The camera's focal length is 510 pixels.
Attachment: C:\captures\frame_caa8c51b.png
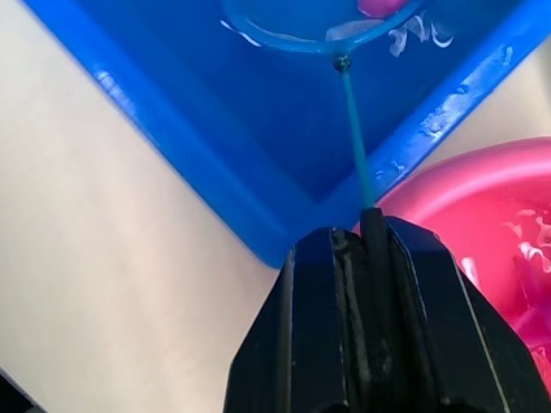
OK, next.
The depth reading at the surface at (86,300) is twenty-one centimetres.
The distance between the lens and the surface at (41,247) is twenty-two centimetres.
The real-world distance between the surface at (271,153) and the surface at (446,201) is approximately nine centimetres.
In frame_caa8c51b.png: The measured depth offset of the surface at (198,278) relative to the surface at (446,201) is nine centimetres.
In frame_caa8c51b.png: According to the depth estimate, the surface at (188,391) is twenty centimetres from the camera.
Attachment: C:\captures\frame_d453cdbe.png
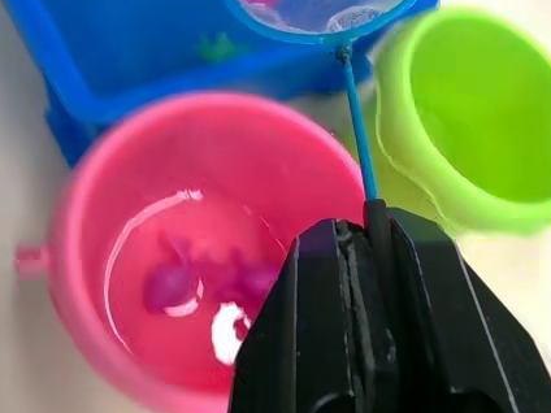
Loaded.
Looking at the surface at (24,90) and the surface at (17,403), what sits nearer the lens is the surface at (17,403).
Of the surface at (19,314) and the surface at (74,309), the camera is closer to the surface at (74,309).
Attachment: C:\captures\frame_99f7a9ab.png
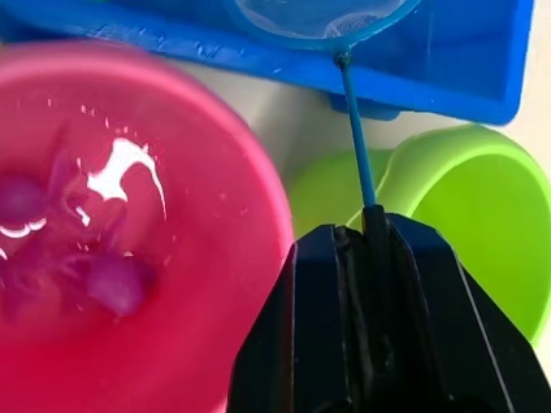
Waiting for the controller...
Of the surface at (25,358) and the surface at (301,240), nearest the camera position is the surface at (301,240).
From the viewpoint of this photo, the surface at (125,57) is thirteen centimetres away.
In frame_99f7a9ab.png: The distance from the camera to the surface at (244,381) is six centimetres.
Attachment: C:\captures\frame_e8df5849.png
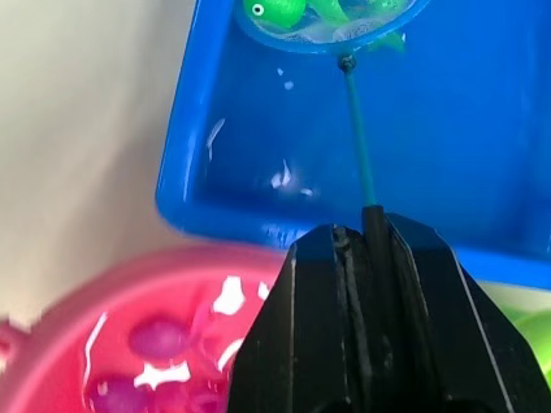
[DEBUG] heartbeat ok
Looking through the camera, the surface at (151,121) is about twenty centimetres away.
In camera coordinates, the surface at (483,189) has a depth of twenty-two centimetres.
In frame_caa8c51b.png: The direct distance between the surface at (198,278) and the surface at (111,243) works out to four centimetres.
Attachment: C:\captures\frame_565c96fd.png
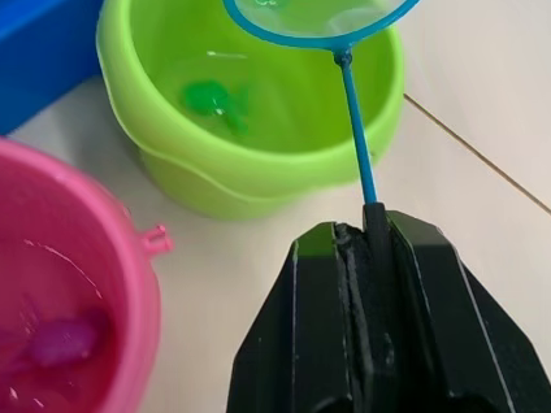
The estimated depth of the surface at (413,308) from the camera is seven centimetres.
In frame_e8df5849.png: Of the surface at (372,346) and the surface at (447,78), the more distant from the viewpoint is the surface at (447,78).
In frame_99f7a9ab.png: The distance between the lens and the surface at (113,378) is seventeen centimetres.
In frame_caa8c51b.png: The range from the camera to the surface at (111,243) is twenty-one centimetres.
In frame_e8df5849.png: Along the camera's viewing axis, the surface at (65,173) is twenty centimetres out.
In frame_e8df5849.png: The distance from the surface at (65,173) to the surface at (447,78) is sixteen centimetres.
